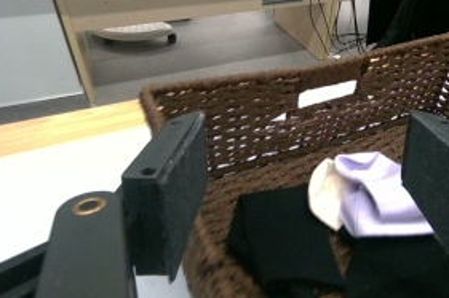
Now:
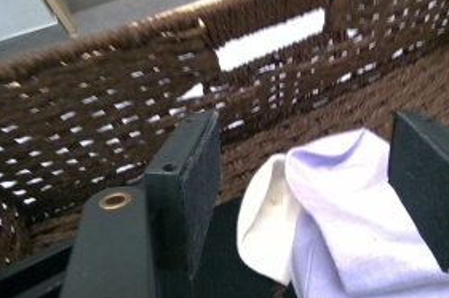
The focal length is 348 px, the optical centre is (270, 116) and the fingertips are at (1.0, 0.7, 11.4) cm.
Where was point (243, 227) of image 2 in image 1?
[313, 192]
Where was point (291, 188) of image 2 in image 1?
[341, 173]
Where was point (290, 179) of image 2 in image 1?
[339, 169]
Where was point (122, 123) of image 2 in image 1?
[240, 128]
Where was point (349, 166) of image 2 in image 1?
[372, 169]
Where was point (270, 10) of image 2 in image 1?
[331, 75]
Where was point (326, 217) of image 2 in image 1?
[368, 183]
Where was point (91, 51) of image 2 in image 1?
[244, 81]
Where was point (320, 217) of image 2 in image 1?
[365, 182]
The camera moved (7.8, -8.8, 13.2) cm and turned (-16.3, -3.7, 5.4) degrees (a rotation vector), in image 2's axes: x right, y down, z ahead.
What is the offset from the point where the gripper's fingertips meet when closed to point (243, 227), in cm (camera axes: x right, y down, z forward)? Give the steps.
Match in image 1: (313, 192)
Lens distortion: small
With the camera's turn undone = (313, 192) rotated by (16.3, 3.7, -5.4) degrees = (337, 87)
Parallax in y = 87 - 227 = -140 px
Pixels from centre = 87 - 116 = -29 px
Depth = (focal length * move down - pixels from centre * move ahead) / parallax = (348 * (-8.8) - (-29) * 13.2) / (-140) = (-3062.4 - (-382.8)) / (-140) = -2679.6 / (-140) = 19.1 cm
Right of the camera = (x - centre x) * depth / focal length = (243 - 270) * 19.1 / 348 = -1.5 cm
Down from the camera = (y - centre y) * depth / focal length = (227 - 116) * 19.1 / 348 = 6.1 cm
From the fingertips = (right, down, depth) - fingertips = (-1.5, 6.1, 19.1) - (1.0, 0.7, 11.4) = (-2.5, 5.4, 7.7) cm
Would closing now pinch that exact spot? no
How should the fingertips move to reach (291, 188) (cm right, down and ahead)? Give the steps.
Match in image 1: (341, 173)
Lens distortion: small
With the camera's turn undone = (341, 173) rotated by (16.3, 3.7, -5.4) degrees = (365, 65)
Parallax in y = 65 - 188 = -123 px
Pixels from centre = 65 - 116 = -51 px
Depth = (focal length * move down - pixels from centre * move ahead) / parallax = (348 * (-8.8) - (-51) * 13.2) / (-123) = (-3062.4 - (-673.2)) / (-123) = -2389.2 / (-123) = 19.4 cm
Right of the camera = (x - centre x) * depth / focal length = (291 - 270) * 19.4 / 348 = 1.2 cm
Down from the camera = (y - centre y) * depth / focal length = (188 - 116) * 19.4 / 348 = 4.0 cm
From the fingertips = (right, down, depth) - fingertips = (1.2, 4.0, 19.4) - (1.0, 0.7, 11.4) = (0.2, 3.3, 8.0) cm
Would closing now pinch that exact spot? no
